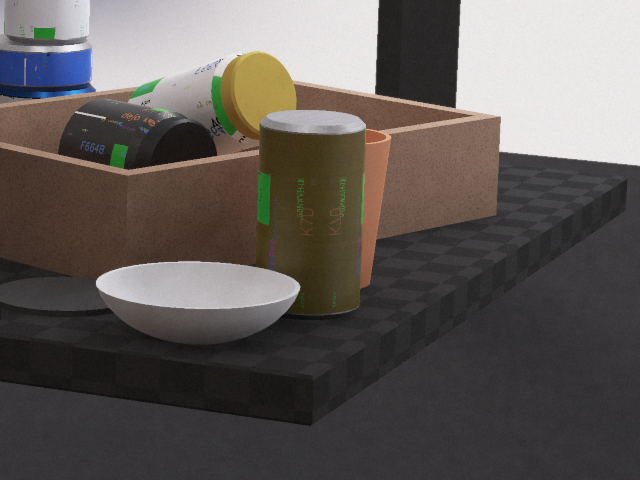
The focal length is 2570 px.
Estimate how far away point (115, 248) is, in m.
1.650
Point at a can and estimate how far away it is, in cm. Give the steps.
Location: (312, 208)
Edge pixels: (307, 319), (313, 110)
Size in the image = √((313 − 307)² + (319 − 110)²) = 209 px
Physical size ≈ 13.1 cm
Distance = focal length × physical size ÷ size in the image = 2570 × 13.1 ÷ 209 = 161.1 cm
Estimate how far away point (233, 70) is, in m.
1.845
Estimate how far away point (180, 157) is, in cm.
182.6
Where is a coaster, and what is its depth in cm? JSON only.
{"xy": [53, 297], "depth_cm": 160.7}
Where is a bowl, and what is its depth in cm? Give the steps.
Location: (197, 293)
Edge pixels: (106, 303), (292, 303)
Size in the image = 292 − 106 = 186 px
Physical size ≈ 11.0 cm
Distance = focal length × physical size ÷ size in the image = 2570 × 11.0 ÷ 186 = 152.0 cm
